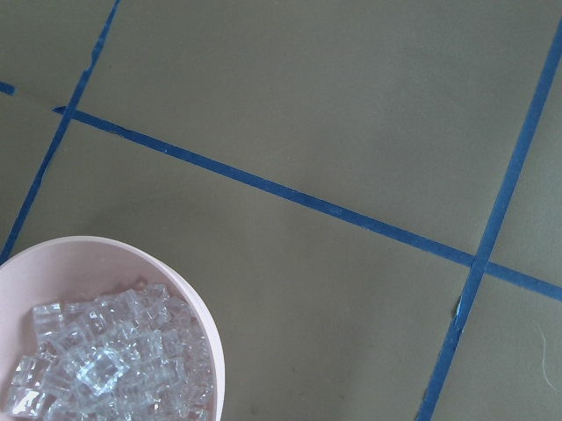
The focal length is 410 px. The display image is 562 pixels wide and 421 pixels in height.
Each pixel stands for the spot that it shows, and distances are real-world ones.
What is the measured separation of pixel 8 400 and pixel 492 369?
376 mm

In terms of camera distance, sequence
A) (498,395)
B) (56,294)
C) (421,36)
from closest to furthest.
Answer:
(498,395) → (56,294) → (421,36)

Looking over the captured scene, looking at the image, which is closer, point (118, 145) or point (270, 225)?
point (270, 225)

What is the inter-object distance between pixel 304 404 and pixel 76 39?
411 mm

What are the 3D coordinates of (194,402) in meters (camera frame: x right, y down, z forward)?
(-0.066, 0.146, 0.307)

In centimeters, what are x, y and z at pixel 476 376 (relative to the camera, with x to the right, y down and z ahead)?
(15.0, 13.0, 31.3)

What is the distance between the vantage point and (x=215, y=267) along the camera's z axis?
0.36m

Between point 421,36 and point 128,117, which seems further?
point 128,117

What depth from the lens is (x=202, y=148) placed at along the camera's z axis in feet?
1.23

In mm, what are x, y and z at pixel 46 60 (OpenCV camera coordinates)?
(-241, -153, 415)

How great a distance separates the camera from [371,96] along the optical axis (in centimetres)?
35.6

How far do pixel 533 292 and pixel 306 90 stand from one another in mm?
249

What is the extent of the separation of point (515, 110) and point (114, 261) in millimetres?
352

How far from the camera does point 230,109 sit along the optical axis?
14.77 inches

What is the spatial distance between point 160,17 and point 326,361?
1.175ft

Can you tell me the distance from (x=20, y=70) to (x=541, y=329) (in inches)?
21.14

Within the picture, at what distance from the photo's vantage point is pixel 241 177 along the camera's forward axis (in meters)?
0.36

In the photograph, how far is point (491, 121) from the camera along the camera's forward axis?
0.34 meters

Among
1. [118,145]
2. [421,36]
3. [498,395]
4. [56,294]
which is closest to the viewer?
[498,395]

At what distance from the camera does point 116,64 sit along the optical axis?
401 millimetres

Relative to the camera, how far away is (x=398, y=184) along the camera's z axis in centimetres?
34.2

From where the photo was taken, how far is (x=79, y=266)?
319mm

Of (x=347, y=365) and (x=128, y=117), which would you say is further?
(x=128, y=117)
